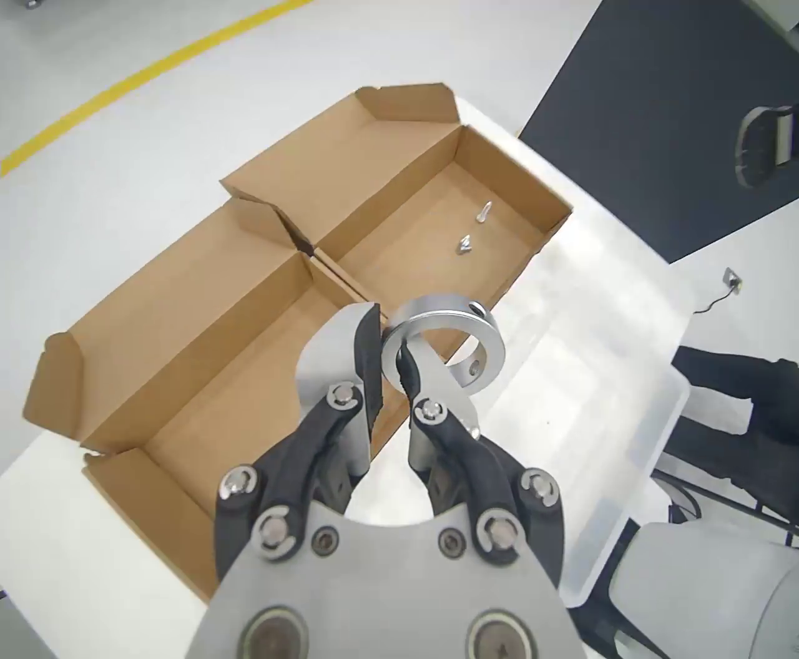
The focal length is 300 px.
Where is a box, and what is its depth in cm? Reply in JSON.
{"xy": [173, 378], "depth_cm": 32.6}
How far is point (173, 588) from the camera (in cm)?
31.5
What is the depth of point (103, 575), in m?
0.306
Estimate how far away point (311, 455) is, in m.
0.073
